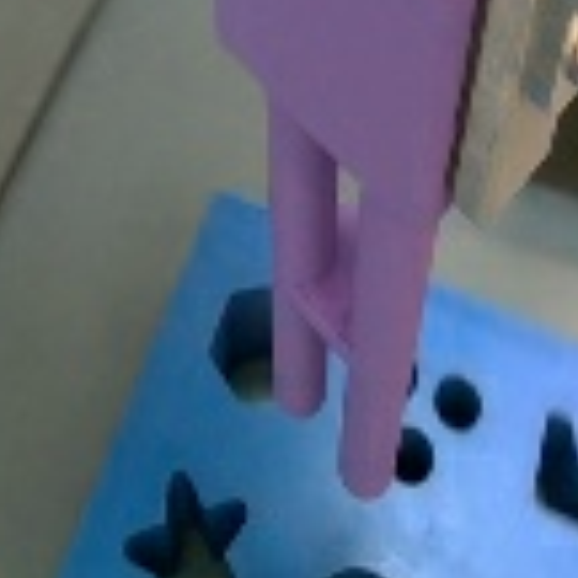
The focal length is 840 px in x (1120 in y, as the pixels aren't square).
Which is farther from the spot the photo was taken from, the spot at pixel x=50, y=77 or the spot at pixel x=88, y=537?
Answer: the spot at pixel x=50, y=77
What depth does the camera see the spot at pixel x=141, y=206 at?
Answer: 16.9 inches
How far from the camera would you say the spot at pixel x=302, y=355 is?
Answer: 8.8 inches
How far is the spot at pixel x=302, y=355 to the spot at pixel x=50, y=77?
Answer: 11.3 inches
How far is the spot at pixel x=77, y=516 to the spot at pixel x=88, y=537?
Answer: 2.3 inches
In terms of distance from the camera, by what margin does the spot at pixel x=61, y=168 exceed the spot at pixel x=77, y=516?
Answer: 2.8 inches
